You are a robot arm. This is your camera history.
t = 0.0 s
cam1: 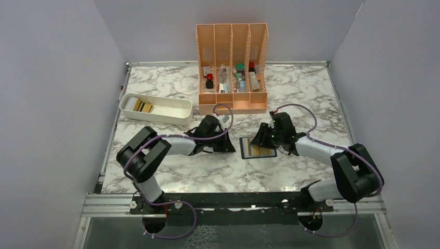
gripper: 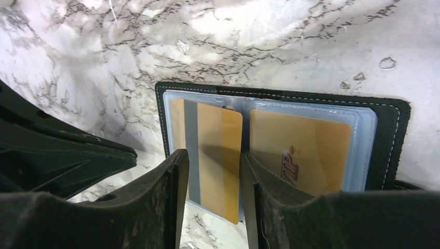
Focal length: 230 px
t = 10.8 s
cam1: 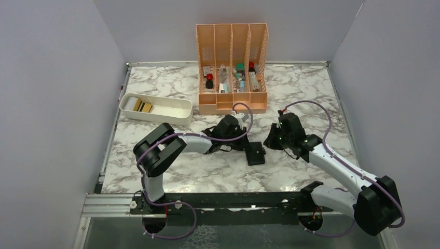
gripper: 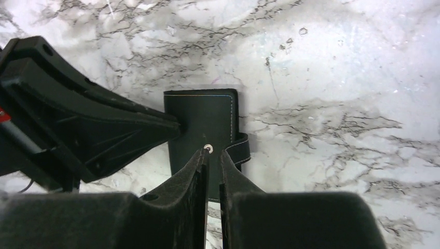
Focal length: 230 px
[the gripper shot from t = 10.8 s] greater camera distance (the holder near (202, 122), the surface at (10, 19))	surface at (10, 19)
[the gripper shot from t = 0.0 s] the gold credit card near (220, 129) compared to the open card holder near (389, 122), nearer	open card holder
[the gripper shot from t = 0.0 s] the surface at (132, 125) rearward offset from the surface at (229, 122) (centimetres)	7
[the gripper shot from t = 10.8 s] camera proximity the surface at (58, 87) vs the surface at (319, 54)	surface at (58, 87)
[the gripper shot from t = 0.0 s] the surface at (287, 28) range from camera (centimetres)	12
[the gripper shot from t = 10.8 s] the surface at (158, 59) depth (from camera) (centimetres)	23
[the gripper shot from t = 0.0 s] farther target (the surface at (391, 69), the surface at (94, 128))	surface at (94, 128)
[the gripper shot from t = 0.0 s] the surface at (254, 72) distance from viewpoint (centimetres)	14
